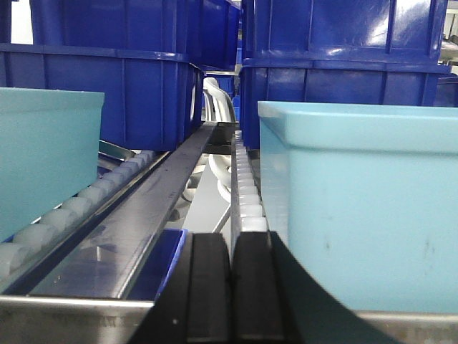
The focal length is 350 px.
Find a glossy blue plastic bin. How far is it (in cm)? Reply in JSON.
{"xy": [356, 30], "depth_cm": 60.4}
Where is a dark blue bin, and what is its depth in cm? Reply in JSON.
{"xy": [313, 82], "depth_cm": 59.8}
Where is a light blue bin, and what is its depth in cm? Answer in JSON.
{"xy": [360, 178], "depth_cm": 19.8}
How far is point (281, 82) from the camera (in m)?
0.61
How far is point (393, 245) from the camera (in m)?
0.21
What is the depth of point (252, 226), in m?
0.31
